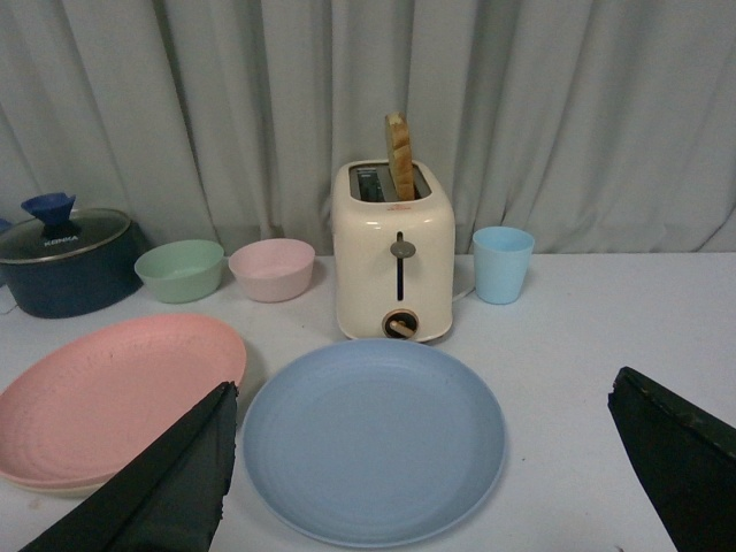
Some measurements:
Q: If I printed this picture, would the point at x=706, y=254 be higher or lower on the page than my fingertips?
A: The point at x=706, y=254 is higher in the picture.
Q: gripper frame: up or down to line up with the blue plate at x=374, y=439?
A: It's down.
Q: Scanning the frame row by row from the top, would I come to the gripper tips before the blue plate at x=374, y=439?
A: Yes.
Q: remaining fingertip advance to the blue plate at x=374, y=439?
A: 206 mm ahead.
